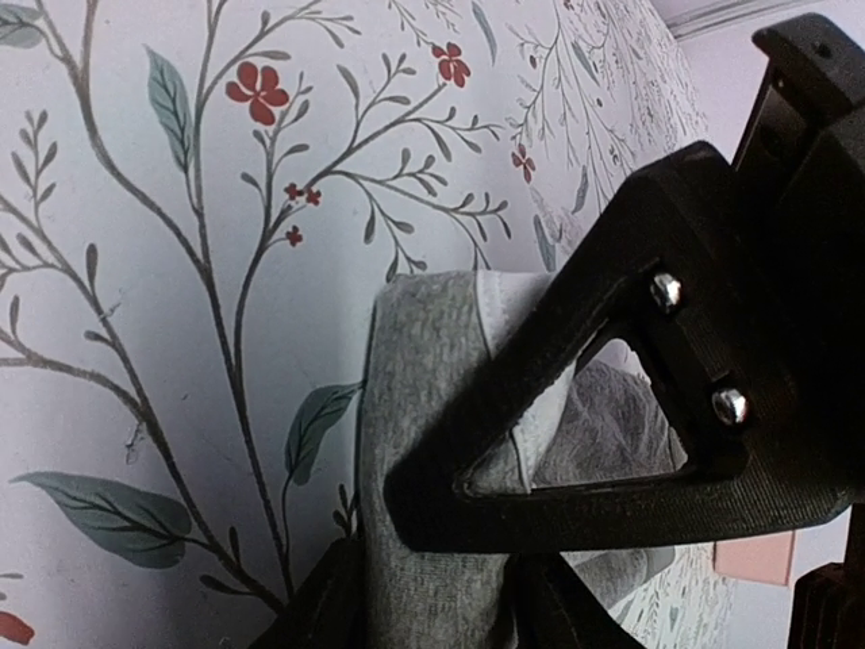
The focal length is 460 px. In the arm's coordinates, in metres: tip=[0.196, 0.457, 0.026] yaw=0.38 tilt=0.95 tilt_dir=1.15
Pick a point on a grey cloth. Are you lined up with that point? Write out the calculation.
Grey cloth: at (430, 601)
Spot straight below the gripper: (441, 556)
Error right in the image ≈ -0.011 m
Error up in the image ≈ -0.005 m
Image right, in the arm's axes = (cos(yaw), sin(yaw)) = (cos(0.38), sin(0.38)) = (0.929, 0.371)
Image up, in the arm's axes = (-sin(yaw), cos(yaw)) = (-0.371, 0.929)
Move = error right * image right + error up * image up = -0.011 * (0.929, 0.371) + (-0.005) * (-0.371, 0.929) = (-0.008, -0.009) m
Goal = tip + move = (0.196, 0.457) + (-0.008, -0.009) = (0.188, 0.448) m
Length of the move = sqrt((-0.008)^2 + (-0.009)^2) = 0.012 m
Lined up (within 0.02 m)? 0.012 < 0.02, so yes
